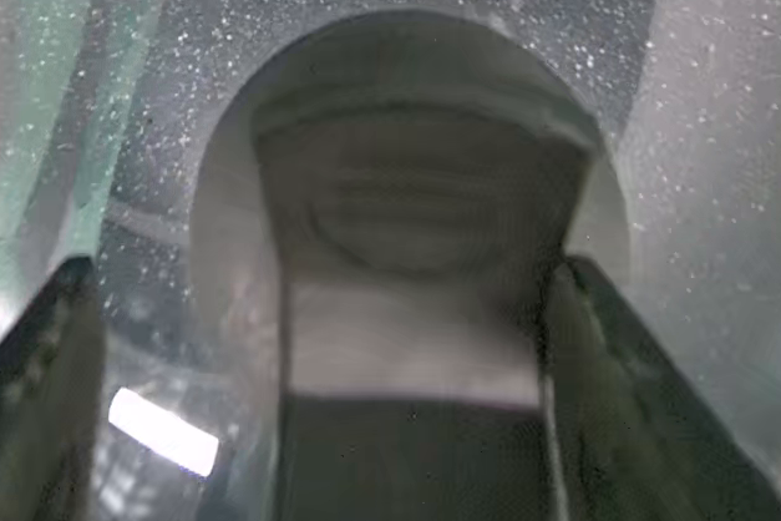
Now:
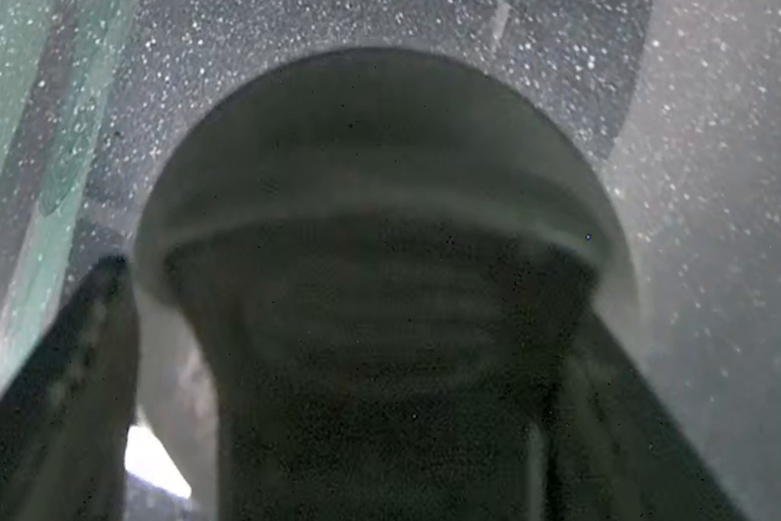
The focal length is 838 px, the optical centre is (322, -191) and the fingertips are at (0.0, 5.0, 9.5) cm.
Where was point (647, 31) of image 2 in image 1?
[641, 33]
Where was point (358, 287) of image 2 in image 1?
[394, 172]
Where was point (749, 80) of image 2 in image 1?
[735, 79]
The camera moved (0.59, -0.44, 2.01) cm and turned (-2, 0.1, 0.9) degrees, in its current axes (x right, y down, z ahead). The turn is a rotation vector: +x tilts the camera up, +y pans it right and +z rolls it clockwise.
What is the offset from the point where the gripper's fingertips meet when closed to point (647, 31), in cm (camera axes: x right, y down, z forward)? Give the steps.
Match in image 1: (641, 33)
Lens distortion: small
Without the rotation = (641, 33) rotated by (2, -0.1, -0.9) degrees = (640, -3)
Parallax in y = -3 - 31 = -34 px
Pixels from centre = -3 - (-191) = 188 px
Depth = (focal length × move down - pixels from centre × move ahead) / parallax = (838 × (-0.44) - 188 × 2.01) / (-34) = (-368.72 - 377.88) / (-34) = -746.6 / (-34) = 22.0 cm
Right of the camera ≈ 8.5 cm
Down from the camera ≈ 5.5 cm
From the fingertips = (right, down, depth) - fingertips = (8.5, 5.5, 22.0) - (0.0, 5.0, 9.5) = (8.5, 0.5, 12.5) cm
If I closed now, would that point be between the fingertips? no
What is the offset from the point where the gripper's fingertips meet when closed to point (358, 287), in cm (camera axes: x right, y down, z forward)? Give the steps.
Match in image 1: (394, 172)
Lens distortion: small
Without the rotation = (394, 172) rotated by (2, -0.1, -0.9) degrees = (397, 137)
Parallax in y = 137 - 287 = -150 px
Pixels from centre = 137 - (-191) = 328 px
Depth = (focal length × move down - pixels from centre × move ahead) / parallax = (838 × (-0.44) - 328 × 2.01) / (-150) = (-368.72 - 659.28) / (-150) = -1028 / (-150) = 6.9 cm
Right of the camera ≈ 0.3 cm
Down from the camera ≈ 3.7 cm
From the fingertips = (right, down, depth) - fingertips = (0.3, 3.7, 6.9) - (0.0, 5.0, 9.5) = (0.3, -1.3, -2.6) cm
If I closed now, would that point be between the fingertips? no
